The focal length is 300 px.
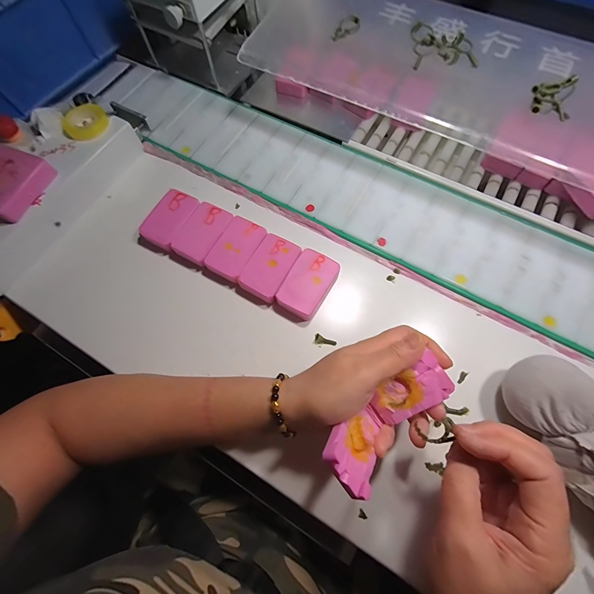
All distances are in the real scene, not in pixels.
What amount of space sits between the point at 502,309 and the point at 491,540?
0.224 meters

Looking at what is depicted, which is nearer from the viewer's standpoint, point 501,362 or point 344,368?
point 344,368

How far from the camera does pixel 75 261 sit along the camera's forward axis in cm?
40.2

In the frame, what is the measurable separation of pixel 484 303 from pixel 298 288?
0.201 meters

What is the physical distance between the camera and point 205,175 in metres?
0.400

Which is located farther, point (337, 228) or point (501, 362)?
point (337, 228)

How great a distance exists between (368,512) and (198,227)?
1.102 feet

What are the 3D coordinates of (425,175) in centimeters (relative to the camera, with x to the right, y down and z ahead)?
(16.4, -15.6, 38.7)

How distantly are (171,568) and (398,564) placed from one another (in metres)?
0.179

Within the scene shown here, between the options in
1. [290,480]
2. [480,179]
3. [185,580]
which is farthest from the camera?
[480,179]

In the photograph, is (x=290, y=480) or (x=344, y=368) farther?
(x=290, y=480)

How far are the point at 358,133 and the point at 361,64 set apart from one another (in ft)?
0.336

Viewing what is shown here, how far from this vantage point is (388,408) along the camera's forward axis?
0.248m

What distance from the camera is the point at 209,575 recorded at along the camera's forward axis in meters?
0.213

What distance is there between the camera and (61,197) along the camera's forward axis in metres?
0.362

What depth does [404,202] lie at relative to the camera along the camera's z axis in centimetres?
37.0

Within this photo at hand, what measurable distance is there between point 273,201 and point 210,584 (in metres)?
0.363

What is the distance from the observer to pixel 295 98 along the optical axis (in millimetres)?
455

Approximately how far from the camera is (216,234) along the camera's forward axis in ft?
1.145

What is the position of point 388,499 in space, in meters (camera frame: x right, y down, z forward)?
(0.082, 0.182, 0.272)

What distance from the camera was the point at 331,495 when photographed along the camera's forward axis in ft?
0.898

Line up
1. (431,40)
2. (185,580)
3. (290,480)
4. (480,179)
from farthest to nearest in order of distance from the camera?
(480,179), (431,40), (290,480), (185,580)

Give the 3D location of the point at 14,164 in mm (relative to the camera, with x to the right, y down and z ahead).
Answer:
(-315, -148, 338)
